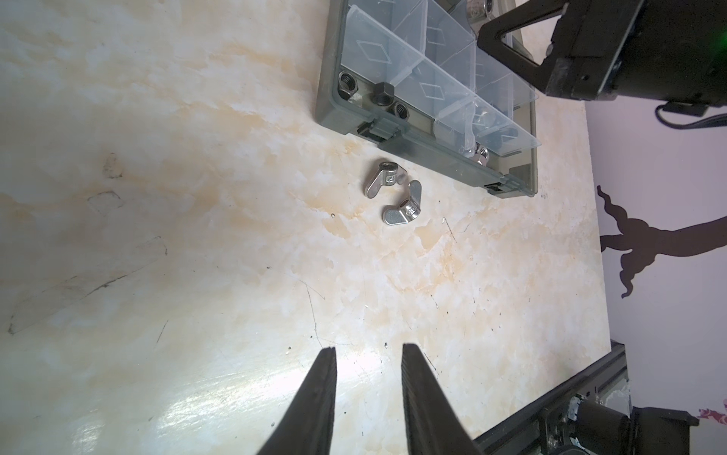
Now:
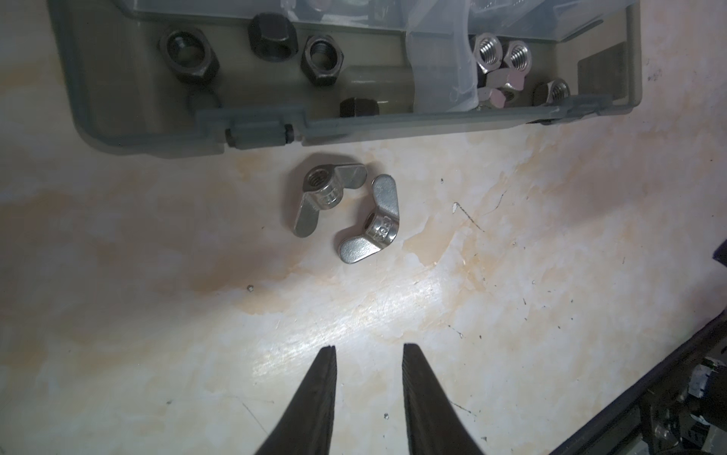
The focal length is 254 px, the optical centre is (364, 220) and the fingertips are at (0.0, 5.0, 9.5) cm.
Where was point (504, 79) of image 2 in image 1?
[478, 157]
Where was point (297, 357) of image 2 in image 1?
[346, 273]
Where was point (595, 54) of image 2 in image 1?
[517, 166]
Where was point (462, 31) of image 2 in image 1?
[468, 123]
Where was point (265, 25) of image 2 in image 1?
[386, 87]
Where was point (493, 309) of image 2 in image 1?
[456, 297]
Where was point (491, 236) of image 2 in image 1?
[460, 247]
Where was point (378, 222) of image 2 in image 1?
[410, 205]
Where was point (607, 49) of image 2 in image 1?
[522, 165]
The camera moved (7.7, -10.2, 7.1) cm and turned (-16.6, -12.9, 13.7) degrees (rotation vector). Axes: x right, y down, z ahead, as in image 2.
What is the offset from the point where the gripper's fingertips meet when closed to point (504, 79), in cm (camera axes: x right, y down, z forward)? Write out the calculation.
Same point in image 1: (478, 157)
Lens distortion: small
Without the rotation = (478, 157) rotated by (16.6, 12.9, -13.7) degrees = (546, 10)
Shift in y = 10 - 79 = -69 px
Pixels from centre = 10 - 220 = -210 px
Depth = (focal length * move down - pixels from centre * move ahead) / shift = (254 * (-10.2) - (-210) * 7.1) / (-69) = (-2590.8 - (-1491)) / (-69) = -1099.8 / (-69) = 15.9 cm
Right of the camera: about 8.8 cm
Down from the camera: about -8.3 cm
From the fingertips = (right, down, depth) - fingertips = (8.8, -8.3, 15.9) - (0.0, 5.0, 9.5) = (8.8, -13.3, 6.4) cm
Between the fingers? no
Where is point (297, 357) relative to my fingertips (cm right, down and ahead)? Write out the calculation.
Same point in image 1: (346, 273)
Lens distortion: small
Without the rotation = (346, 273) rotated by (16.6, 12.9, -13.7) degrees = (407, 195)
Shift in y = 195 - 357 = -162 px
Pixels from centre = 195 - 220 = -25 px
Depth = (focal length * move down - pixels from centre * move ahead) / shift = (254 * (-10.2) - (-25) * 7.1) / (-162) = (-2590.8 - (-177.5)) / (-162) = -2413.3 / (-162) = 14.9 cm
Right of the camera: about -3.9 cm
Down from the camera: about 7.5 cm
From the fingertips = (right, down, depth) - fingertips = (-3.9, 7.5, 14.9) - (0.0, 5.0, 9.5) = (-3.9, 2.5, 5.4) cm
Between the fingers? no
